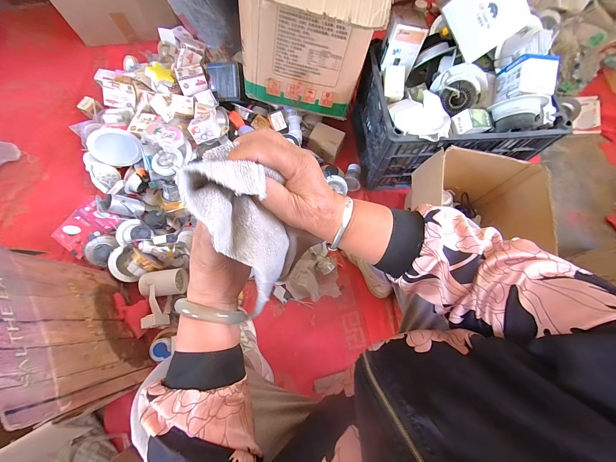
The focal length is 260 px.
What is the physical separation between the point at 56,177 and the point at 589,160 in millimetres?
1938

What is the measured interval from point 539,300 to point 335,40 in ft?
2.338

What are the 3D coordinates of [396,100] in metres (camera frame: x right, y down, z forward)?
(0.243, -0.359, 0.723)

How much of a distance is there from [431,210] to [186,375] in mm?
302

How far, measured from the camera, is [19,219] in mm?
842

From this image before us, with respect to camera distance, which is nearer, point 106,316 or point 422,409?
point 422,409

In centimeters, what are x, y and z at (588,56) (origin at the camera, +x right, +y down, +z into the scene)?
(110.0, -68.2, 102.6)

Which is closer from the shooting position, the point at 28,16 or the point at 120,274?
the point at 120,274

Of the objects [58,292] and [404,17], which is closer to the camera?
[58,292]

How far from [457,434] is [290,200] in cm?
21.5

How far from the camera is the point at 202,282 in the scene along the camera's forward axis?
0.259m

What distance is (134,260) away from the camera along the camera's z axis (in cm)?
72.3

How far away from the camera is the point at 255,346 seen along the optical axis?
699mm

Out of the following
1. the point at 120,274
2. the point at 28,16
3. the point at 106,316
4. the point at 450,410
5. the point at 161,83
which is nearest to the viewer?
the point at 450,410

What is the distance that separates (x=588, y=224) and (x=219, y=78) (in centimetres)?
136.0

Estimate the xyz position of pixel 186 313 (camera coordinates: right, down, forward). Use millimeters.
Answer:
(-126, 85, 273)

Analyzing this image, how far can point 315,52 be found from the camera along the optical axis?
688mm

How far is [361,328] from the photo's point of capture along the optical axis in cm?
77.2

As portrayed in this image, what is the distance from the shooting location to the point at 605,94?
3.868ft

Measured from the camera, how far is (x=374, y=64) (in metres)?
0.750

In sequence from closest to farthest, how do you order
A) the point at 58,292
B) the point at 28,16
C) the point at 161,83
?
the point at 58,292, the point at 161,83, the point at 28,16

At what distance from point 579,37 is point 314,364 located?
1579 millimetres

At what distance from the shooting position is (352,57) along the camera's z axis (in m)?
0.703
